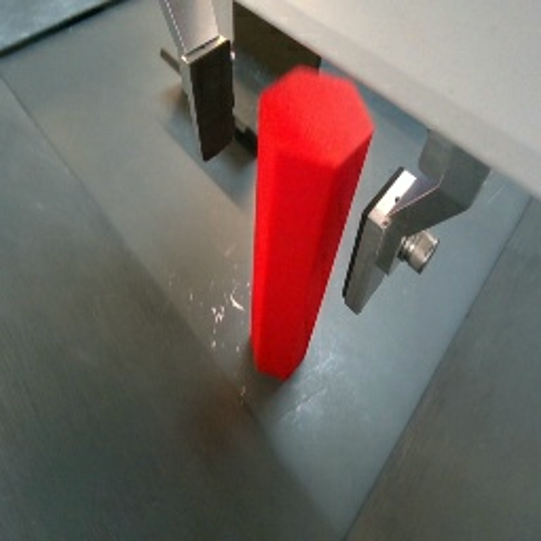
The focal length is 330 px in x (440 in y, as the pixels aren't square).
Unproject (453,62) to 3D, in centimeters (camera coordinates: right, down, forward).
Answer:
(3.7, -3.0, 6.3)

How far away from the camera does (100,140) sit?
0.318 m

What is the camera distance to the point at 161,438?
6.22 inches

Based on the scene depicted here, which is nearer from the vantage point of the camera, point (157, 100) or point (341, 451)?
point (341, 451)

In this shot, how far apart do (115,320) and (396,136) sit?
29.9 centimetres

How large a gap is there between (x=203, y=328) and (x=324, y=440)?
0.102 metres

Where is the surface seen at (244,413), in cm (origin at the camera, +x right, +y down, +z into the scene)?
(-1.3, 6.9, 21.1)

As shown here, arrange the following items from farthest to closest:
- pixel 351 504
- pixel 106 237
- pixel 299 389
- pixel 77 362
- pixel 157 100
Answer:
1. pixel 157 100
2. pixel 106 237
3. pixel 299 389
4. pixel 351 504
5. pixel 77 362

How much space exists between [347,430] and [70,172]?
287 millimetres

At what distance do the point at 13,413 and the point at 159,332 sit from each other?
0.089 m

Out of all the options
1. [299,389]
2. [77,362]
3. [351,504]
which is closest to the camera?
[77,362]

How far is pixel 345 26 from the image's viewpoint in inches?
3.02

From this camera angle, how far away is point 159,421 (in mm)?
163

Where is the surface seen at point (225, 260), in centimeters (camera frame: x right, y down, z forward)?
(-3.2, -0.6, 26.8)

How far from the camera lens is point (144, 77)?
36.3 cm

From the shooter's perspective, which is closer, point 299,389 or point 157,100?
point 299,389

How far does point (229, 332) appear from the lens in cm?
24.2

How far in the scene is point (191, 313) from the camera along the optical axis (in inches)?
9.74

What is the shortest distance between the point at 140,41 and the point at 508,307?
0.423m

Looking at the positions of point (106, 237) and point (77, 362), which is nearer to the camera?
point (77, 362)

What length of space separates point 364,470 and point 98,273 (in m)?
0.195

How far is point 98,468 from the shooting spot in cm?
13.1

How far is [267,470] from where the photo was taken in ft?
0.613
